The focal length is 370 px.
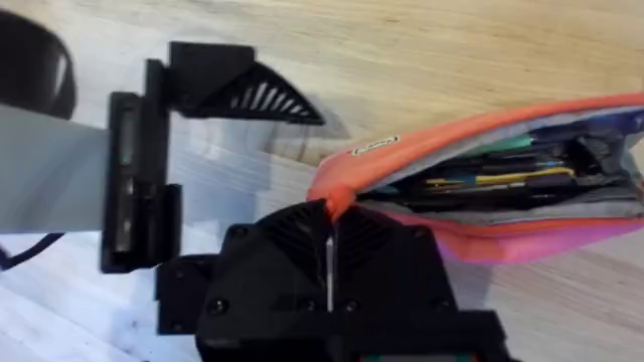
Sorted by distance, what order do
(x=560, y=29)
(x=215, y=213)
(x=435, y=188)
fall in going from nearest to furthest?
(x=435, y=188), (x=560, y=29), (x=215, y=213)

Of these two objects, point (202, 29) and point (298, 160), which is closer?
point (298, 160)

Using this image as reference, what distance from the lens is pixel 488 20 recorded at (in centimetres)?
31.1

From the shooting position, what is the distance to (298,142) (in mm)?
341

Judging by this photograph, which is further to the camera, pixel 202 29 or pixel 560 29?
pixel 202 29

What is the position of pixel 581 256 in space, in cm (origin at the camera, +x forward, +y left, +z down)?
(27.3, -19.0, 6.1)

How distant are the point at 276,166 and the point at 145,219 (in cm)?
15.5

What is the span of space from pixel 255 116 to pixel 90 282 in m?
0.281

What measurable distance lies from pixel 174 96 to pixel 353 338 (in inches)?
7.03

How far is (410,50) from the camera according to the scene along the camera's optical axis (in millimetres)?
325

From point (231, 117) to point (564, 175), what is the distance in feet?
0.724

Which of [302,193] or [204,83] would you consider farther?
[302,193]

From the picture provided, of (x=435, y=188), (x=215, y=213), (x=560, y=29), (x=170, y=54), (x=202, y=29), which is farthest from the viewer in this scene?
(x=202, y=29)

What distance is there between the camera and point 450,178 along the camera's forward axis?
25.3cm

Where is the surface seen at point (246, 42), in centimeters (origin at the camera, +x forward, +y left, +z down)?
(36.8, 8.0, -13.3)

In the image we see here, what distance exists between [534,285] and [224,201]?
0.272 metres

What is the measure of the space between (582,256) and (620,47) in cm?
16.4

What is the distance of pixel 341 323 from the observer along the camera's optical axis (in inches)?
4.03

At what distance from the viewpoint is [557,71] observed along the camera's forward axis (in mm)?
293

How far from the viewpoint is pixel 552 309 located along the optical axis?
274mm

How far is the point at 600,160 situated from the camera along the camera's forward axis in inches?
9.35

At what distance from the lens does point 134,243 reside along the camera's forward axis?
0.195 metres

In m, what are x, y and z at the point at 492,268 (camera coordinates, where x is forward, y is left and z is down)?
(0.287, -0.130, 0.073)
